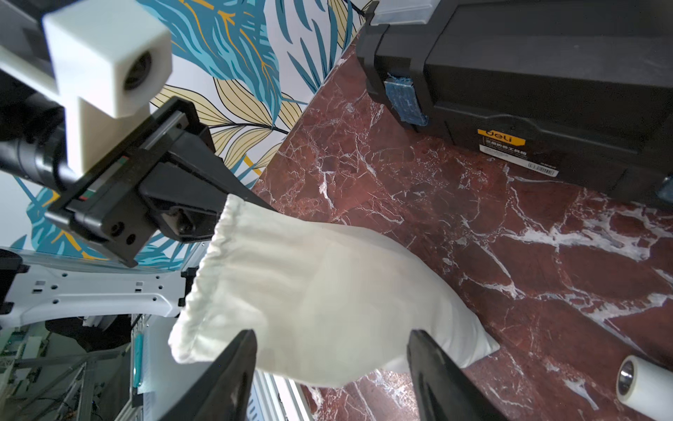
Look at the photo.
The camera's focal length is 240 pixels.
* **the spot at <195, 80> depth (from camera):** 53.1 centimetres
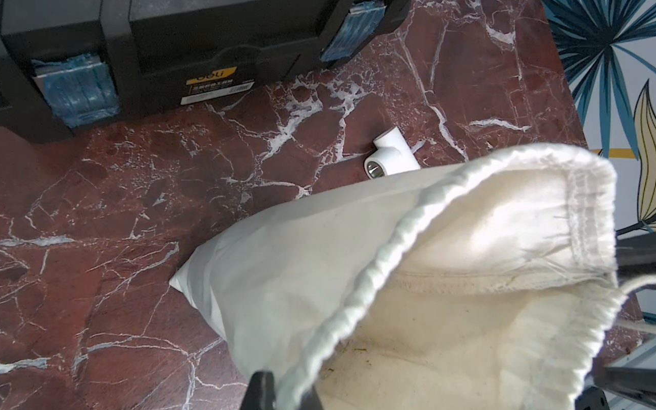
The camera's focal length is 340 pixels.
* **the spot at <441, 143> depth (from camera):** 52.7 centimetres
